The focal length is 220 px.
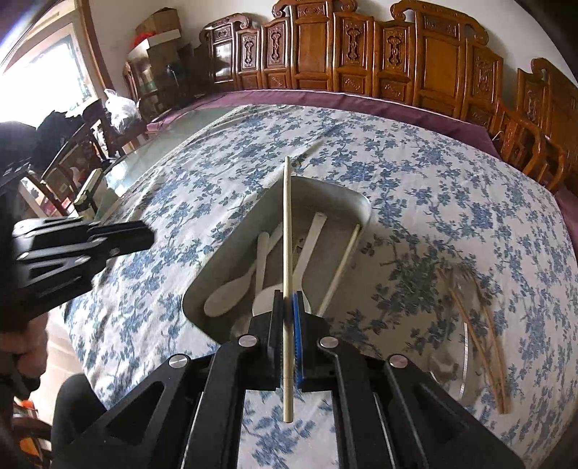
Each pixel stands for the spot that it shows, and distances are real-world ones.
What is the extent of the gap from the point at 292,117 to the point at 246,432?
0.644 m

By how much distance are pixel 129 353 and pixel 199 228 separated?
0.696 feet

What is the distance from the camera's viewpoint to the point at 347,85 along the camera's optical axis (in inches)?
37.87

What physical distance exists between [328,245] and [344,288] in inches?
2.25

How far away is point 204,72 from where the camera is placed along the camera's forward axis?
1.306 meters

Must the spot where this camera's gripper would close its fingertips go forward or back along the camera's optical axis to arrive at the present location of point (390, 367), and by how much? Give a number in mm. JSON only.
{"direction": "back", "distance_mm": 67}

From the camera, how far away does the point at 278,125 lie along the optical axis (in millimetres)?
505

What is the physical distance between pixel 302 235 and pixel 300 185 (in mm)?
64

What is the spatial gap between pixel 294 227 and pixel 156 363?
247mm

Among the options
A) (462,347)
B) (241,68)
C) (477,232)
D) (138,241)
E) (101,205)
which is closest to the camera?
(138,241)

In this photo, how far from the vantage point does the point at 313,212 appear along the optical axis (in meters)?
0.295

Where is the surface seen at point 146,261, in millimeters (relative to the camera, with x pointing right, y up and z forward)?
(-221, -28, 296)

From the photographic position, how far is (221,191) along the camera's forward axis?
0.366 metres

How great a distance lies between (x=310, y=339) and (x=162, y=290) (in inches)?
9.98

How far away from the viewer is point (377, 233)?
10.68 inches

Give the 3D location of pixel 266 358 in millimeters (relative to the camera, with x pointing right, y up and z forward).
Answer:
(-8, -42, 74)

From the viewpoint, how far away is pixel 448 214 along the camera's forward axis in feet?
0.897

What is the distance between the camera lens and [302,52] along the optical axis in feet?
3.072

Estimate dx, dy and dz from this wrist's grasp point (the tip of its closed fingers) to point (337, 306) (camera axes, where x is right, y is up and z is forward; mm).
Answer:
(51, -30, 94)

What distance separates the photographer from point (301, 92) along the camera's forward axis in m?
1.016

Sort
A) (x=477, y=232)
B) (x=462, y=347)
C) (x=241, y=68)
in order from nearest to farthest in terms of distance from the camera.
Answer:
(x=462, y=347)
(x=477, y=232)
(x=241, y=68)

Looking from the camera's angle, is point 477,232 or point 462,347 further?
point 477,232

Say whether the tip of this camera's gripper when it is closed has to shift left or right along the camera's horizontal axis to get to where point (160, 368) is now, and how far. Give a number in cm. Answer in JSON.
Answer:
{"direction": "left", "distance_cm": 4.5}

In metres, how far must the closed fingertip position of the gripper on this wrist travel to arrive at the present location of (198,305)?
0.123

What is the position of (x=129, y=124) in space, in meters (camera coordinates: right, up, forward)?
(-1.235, 0.929, 1.221)

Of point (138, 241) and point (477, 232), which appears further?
point (477, 232)

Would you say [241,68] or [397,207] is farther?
[241,68]
